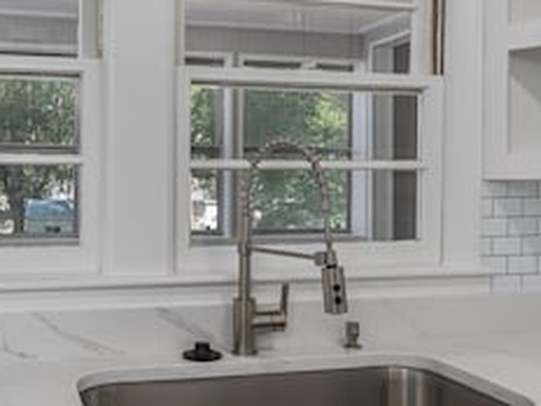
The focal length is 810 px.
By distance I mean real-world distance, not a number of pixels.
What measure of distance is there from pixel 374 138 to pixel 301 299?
469 millimetres

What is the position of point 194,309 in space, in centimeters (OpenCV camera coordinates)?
(-17, 24, 181)

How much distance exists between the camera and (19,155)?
174 centimetres

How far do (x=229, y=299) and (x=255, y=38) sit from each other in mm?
627

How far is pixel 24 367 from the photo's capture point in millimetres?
1632

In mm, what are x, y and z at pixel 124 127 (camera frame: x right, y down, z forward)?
(-322, -167, 1753)

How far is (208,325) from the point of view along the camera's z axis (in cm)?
182

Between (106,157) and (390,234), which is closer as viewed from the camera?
(106,157)

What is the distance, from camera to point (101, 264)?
178 centimetres

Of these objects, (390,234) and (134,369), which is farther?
(390,234)

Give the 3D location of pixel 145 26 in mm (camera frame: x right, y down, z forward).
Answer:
(-278, -388, 1763)

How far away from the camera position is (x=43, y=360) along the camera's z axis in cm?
168

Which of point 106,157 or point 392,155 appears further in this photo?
point 392,155

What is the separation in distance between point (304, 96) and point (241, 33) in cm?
22

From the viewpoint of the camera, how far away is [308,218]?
203 cm

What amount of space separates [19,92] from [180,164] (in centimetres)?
39

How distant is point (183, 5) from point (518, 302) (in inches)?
43.6

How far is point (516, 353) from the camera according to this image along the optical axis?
1869mm

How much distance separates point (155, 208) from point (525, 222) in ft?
3.15

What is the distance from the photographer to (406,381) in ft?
6.08

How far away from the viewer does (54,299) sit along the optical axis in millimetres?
1702
